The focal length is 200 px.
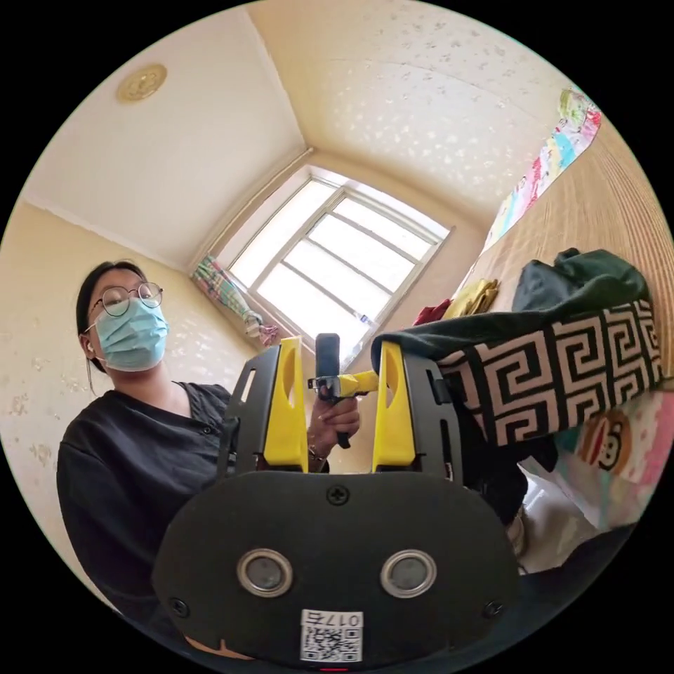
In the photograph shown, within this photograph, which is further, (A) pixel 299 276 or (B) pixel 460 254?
(A) pixel 299 276

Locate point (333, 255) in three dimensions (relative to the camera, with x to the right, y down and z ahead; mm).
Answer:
(-21, -1087, 2317)

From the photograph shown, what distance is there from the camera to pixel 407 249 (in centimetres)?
212.5

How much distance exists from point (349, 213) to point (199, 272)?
216.6cm

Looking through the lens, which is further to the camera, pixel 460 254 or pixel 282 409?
pixel 460 254

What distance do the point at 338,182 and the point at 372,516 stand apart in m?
3.33

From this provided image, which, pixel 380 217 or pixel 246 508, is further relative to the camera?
pixel 380 217

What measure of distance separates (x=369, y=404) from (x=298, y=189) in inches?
127.85

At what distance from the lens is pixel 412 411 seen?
7.2 centimetres

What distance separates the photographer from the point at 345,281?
225.5cm

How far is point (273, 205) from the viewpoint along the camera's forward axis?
2424mm

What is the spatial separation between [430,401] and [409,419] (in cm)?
1.3

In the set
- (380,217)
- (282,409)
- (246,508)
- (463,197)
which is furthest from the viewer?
(380,217)

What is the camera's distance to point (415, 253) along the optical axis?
2.10m

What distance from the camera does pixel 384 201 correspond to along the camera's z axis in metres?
2.13

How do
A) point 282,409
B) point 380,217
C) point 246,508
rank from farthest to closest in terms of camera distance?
point 380,217 > point 282,409 > point 246,508

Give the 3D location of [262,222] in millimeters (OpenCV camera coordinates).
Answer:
(-1088, -1794, 2504)

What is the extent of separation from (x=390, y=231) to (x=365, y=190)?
0.71 metres

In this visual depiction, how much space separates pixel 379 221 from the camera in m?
2.25

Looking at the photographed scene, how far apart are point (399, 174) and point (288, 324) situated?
237.4 centimetres

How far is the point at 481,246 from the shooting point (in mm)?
1652

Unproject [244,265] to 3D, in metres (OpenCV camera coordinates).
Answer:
(-1.331, -1.128, 2.568)

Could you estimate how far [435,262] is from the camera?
1.83 metres
